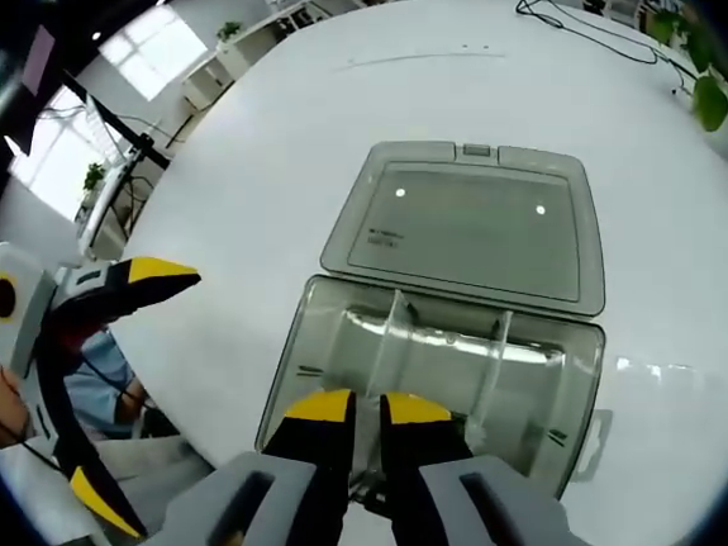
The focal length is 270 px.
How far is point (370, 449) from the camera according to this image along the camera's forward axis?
0.14 m

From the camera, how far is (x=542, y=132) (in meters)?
0.18

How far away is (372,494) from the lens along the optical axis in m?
0.10

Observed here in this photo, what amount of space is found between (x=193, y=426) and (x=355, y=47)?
66.5cm

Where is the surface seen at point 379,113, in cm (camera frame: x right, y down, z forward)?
(1.7, -18.3, 26.8)

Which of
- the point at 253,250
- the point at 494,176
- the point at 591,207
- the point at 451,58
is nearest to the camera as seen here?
the point at 591,207

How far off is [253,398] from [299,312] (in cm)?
10.4

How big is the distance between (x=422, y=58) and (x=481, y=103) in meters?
0.16

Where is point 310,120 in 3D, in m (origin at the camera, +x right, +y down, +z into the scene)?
(-0.072, -0.204, 0.313)

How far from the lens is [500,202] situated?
0.15 metres

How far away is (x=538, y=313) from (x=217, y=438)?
26.9 cm

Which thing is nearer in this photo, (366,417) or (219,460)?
(366,417)

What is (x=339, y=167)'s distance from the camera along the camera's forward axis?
0.25 metres

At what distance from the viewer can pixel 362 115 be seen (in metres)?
0.28

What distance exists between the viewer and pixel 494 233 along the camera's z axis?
147mm

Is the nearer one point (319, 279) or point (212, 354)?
point (319, 279)

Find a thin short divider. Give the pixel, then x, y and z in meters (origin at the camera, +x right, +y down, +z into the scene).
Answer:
[369, 446], at (0.003, 0.111, 0.145)

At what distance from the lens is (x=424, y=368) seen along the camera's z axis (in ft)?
0.51
